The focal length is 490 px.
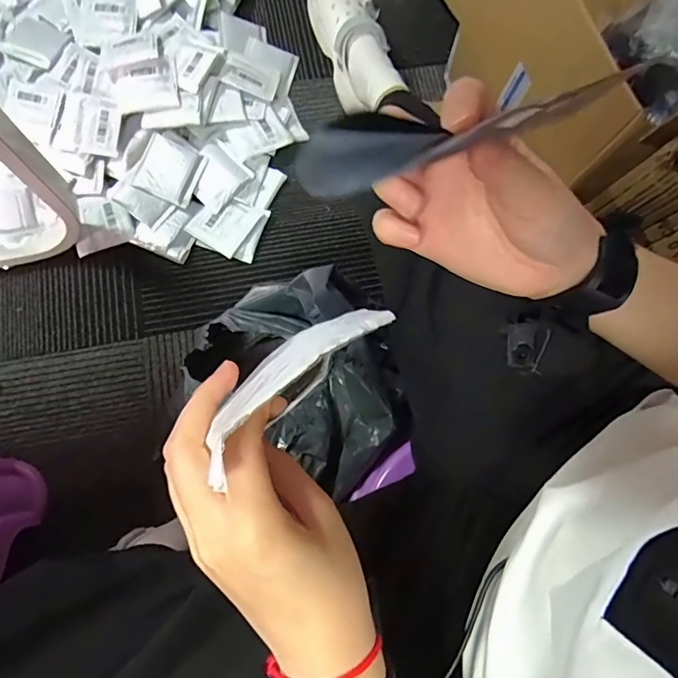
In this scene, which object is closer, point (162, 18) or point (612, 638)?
point (612, 638)

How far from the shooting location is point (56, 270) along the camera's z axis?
90.3cm

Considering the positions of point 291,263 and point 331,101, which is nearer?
point 291,263

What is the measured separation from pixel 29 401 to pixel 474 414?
775 mm

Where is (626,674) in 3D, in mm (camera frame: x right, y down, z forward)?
(112, 131, 192)

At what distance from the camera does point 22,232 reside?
891 millimetres

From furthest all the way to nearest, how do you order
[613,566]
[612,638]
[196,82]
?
[196,82], [613,566], [612,638]

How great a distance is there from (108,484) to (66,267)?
0.40 m

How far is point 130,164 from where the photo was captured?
0.91m

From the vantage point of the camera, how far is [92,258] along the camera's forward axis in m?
0.91

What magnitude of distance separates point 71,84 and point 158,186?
0.25 m

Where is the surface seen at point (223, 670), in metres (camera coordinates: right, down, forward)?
(-0.072, 0.207, 0.306)

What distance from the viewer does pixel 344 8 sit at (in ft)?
2.95

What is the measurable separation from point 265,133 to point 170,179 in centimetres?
20.1

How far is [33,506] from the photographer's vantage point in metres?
0.78

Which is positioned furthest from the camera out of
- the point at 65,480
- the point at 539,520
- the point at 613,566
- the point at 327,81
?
the point at 327,81

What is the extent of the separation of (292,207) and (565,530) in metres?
0.80

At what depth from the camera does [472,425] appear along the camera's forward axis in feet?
1.42

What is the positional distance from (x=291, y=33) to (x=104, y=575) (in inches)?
43.79

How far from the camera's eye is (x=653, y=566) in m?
0.21

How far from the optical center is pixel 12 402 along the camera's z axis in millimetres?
842

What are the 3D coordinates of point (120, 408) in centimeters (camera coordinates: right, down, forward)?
(-37.3, 11.9, 83.7)

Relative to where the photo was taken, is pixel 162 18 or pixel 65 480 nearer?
pixel 65 480
